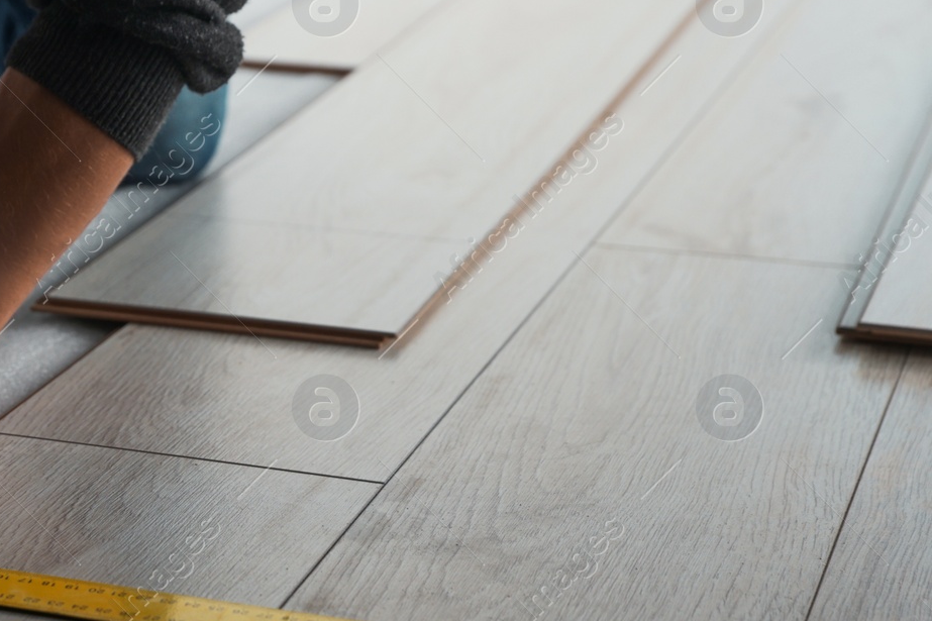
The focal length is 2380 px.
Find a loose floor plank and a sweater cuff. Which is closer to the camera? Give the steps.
Loose floor plank: at (403, 154), depth ≈ 145.2 cm
Sweater cuff: at (100, 75), depth ≈ 103.3 cm
Compare the depths: 103.3 < 145.2
Closer to the camera: sweater cuff
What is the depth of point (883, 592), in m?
0.931
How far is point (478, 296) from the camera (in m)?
1.232
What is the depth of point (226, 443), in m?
1.061
